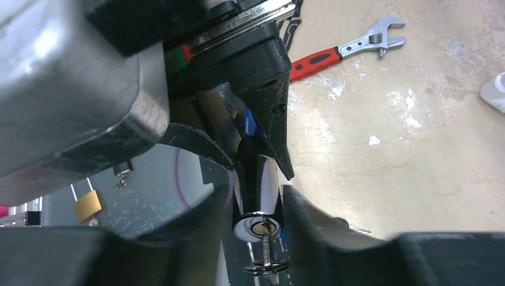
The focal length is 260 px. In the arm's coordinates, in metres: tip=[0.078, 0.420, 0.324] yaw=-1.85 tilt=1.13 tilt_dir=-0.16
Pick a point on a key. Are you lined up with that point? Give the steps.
Key: at (265, 241)
Where the gripper would land if it went straight down: (253, 192)
Error right in the image: about 0.009 m
Error up in the image: about -0.025 m
Image right, in the arm's axes = (cos(yaw), sin(yaw)) = (cos(-1.85), sin(-1.85)) = (-0.276, -0.961)
Image up, in the arm's axes = (-sin(yaw), cos(yaw)) = (0.961, -0.276)
Move = error right * image right + error up * image up = 0.009 * (-0.276, -0.961) + (-0.025) * (0.961, -0.276) = (-0.027, -0.002) m
Target = tip + move = (0.078, 0.420) + (-0.027, -0.002) = (0.051, 0.418) m
Length of the move = sqrt((-0.027)^2 + (-0.002)^2) = 0.027 m
Lined up (within 0.02 m)? 0.027 >= 0.02, so no
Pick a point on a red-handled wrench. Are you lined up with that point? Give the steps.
Red-handled wrench: at (345, 48)
Where the gripper would land if it went straight down: (253, 192)
Error right in the image: about 0.103 m
Error up in the image: about 0.294 m
Image right, in the arm's axes = (cos(yaw), sin(yaw)) = (cos(-1.85), sin(-1.85)) = (-0.276, -0.961)
Image up, in the arm's axes = (-sin(yaw), cos(yaw)) = (0.961, -0.276)
Move = error right * image right + error up * image up = 0.103 * (-0.276, -0.961) + 0.294 * (0.961, -0.276) = (0.254, -0.180) m
Target = tip + move = (0.078, 0.420) + (0.254, -0.180) = (0.332, 0.240) m
Length of the move = sqrt(0.254^2 + (-0.180)^2) = 0.311 m
Lined up (within 0.02 m)? 0.311 >= 0.02, so no
